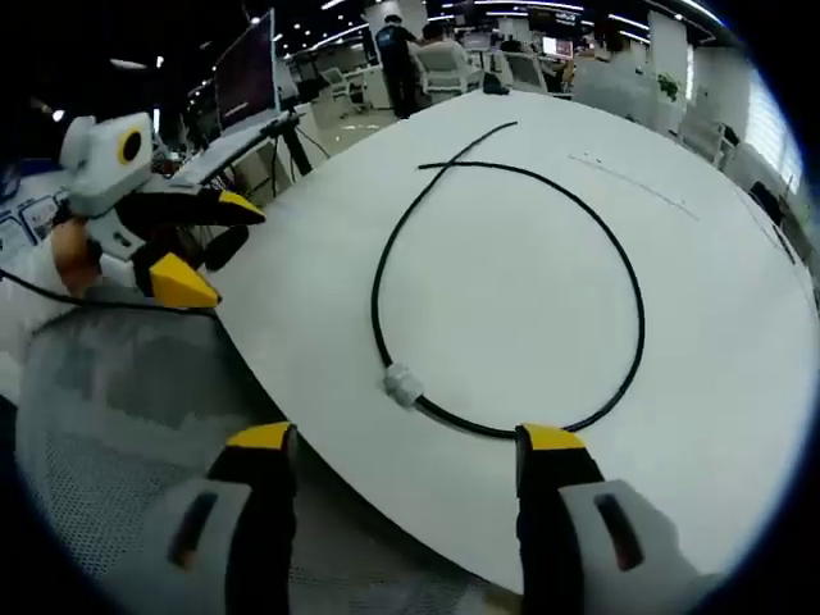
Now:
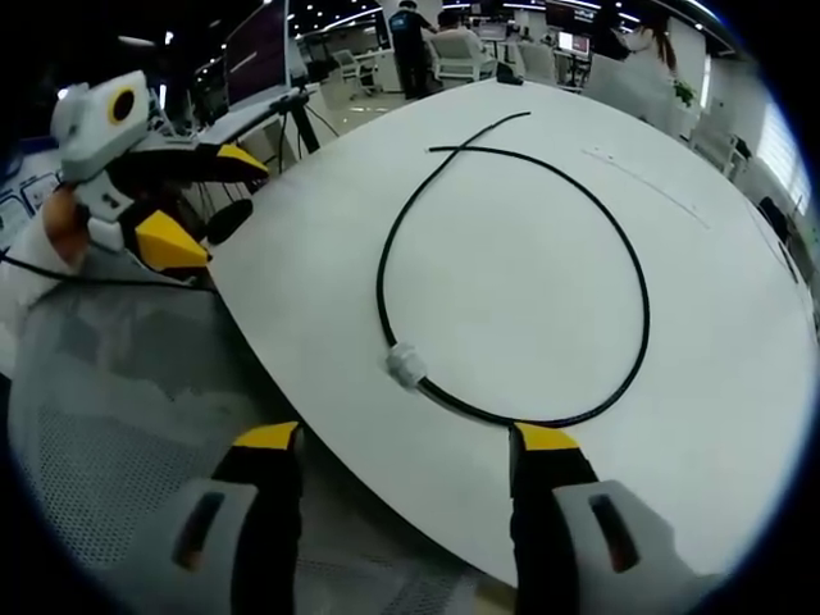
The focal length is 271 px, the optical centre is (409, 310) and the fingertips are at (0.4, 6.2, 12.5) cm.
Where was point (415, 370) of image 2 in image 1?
[411, 389]
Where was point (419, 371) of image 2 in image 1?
[416, 390]
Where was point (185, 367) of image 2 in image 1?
[187, 391]
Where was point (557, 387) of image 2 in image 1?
[554, 396]
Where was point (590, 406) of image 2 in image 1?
[588, 413]
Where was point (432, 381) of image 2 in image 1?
[429, 399]
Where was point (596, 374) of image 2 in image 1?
[593, 380]
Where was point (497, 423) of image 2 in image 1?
[495, 436]
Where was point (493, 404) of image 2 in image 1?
[488, 418]
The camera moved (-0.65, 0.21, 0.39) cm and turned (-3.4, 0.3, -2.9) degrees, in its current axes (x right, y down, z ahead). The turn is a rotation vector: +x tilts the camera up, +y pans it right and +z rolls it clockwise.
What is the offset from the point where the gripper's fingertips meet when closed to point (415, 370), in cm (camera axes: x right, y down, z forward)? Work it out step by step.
In image 1: (411, 389)
Lens distortion: small
With the camera's turn undone = (411, 389) rotated by (3.4, -0.3, 2.9) degrees = (406, 372)
Disparity in x = 406 - 415 = -9 px, too small to triangulate
Estimated depth ~ 19.9 cm
Right of the camera = (x - centre x) * depth / focal length = (415 - 409) * 19.9 / 271 = 0.4 cm
Down from the camera = (y - centre y) * depth / focal length = (370 - 310) * 19.9 / 271 = 4.4 cm
From the fingertips = (right, down, depth) - fingertips = (0.4, 4.4, 19.9) - (0.4, 6.2, 12.5) = (0.0, -1.8, 7.4) cm
Would the fingertips close on that exact spot? no
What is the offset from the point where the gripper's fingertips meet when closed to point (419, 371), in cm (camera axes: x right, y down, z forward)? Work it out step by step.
In image 1: (416, 390)
Lens distortion: small
With the camera's turn undone = (416, 390) rotated by (3.4, -0.3, 2.9) degrees = (411, 373)
Disparity in x = 411 - 419 = -8 px, too small to triangulate
Estimated depth ~ 19.9 cm
Right of the camera = (x - centre x) * depth / focal length = (419 - 409) * 19.9 / 271 = 0.7 cm
Down from the camera = (y - centre y) * depth / focal length = (371 - 310) * 19.9 / 271 = 4.5 cm
From the fingertips = (right, down, depth) - fingertips = (0.7, 4.5, 19.9) - (0.4, 6.2, 12.5) = (0.3, -1.7, 7.4) cm
Would the fingertips close on that exact spot? no
